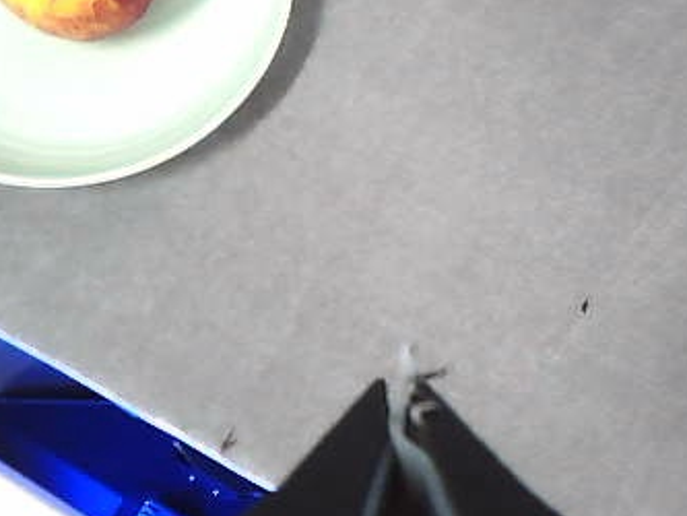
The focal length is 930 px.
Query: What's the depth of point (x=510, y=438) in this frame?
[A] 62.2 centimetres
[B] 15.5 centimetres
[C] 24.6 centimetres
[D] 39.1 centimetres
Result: D
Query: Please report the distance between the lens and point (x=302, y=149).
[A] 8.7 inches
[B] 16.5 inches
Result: B
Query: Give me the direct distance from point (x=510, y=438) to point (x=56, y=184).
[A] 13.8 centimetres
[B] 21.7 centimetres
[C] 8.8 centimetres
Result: B
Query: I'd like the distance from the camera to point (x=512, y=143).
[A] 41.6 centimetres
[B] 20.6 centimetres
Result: A
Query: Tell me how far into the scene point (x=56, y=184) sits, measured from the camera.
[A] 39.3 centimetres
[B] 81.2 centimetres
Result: A
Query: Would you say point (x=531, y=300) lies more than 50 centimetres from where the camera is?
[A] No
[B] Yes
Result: A
